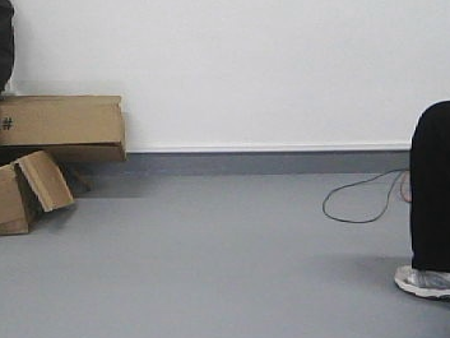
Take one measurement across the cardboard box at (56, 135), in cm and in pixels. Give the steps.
Physical size: about 24.1 cm
Edges: (56, 96), (56, 158)
Size in pixels = 158 - 96 = 62 px
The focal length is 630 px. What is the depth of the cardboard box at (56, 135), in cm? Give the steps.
Depth = focal length * physical size / size in pixels = 630 * 24.1 / 62 = 244.9 cm
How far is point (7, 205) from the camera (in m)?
2.166
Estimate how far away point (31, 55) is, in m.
2.463
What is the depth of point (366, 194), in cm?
252.6
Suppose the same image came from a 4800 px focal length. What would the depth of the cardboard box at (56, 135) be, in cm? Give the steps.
Depth = focal length * physical size / size in pixels = 4800 * 24.1 / 62 = 1865.8 cm
